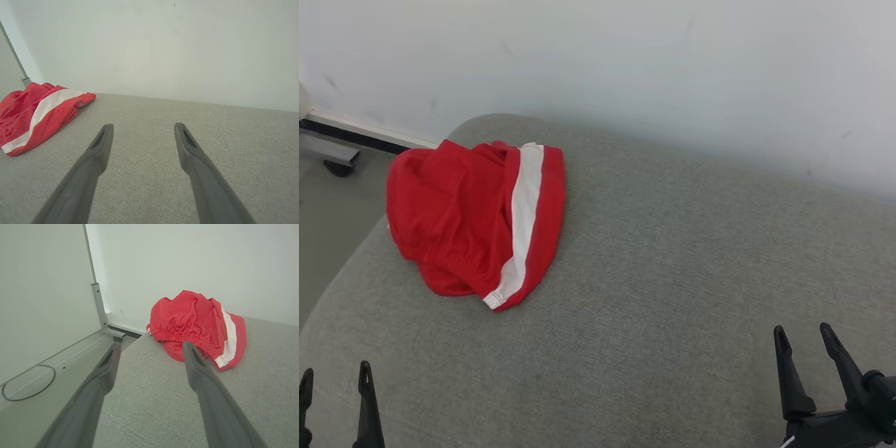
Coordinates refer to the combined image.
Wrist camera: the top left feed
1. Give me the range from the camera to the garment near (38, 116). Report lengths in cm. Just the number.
34.0
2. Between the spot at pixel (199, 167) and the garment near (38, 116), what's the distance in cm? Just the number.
38.4
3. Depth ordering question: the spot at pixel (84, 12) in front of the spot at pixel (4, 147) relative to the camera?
No.
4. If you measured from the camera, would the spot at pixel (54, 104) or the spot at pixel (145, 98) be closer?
spot at pixel (54, 104)
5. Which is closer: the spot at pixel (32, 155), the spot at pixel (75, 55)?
spot at pixel (32, 155)
